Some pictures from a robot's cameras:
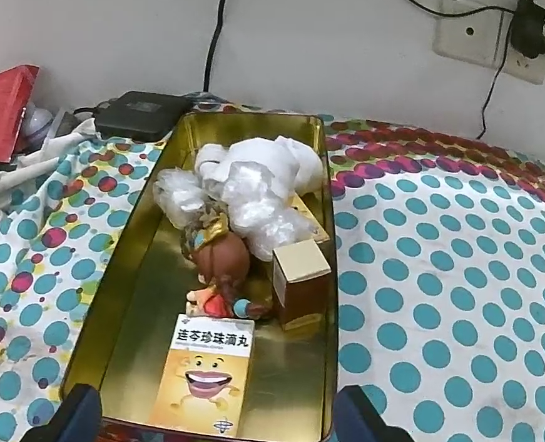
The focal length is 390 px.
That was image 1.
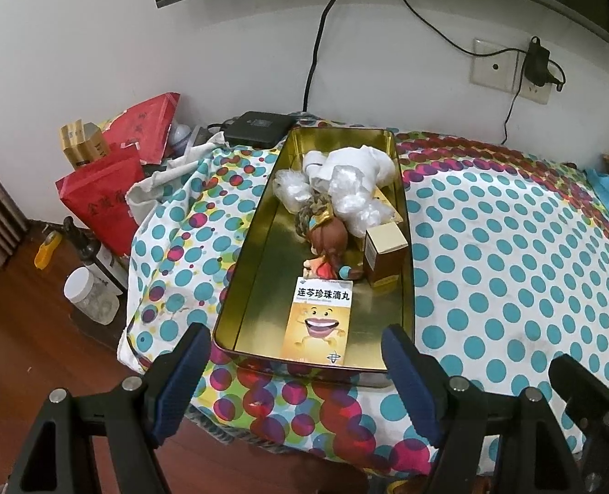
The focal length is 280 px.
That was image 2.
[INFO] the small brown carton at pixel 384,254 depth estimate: 9.0 inches
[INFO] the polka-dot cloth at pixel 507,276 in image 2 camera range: 10.4 inches
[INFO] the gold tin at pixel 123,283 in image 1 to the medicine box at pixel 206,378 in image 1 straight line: 4.2 inches
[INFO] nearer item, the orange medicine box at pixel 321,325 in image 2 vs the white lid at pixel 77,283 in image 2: the orange medicine box
